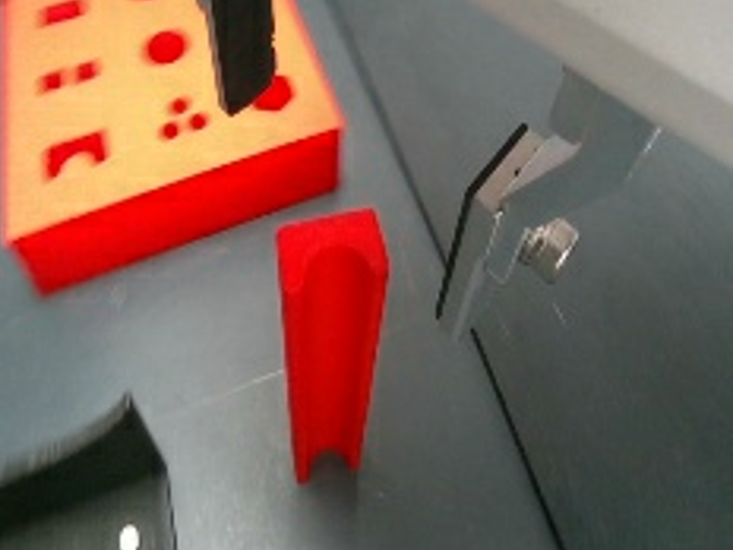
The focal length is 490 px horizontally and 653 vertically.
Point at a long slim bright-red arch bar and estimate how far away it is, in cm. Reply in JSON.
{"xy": [333, 270], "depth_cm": 18.6}
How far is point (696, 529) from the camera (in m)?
0.229
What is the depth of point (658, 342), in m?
0.251
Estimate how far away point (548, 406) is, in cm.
28.7
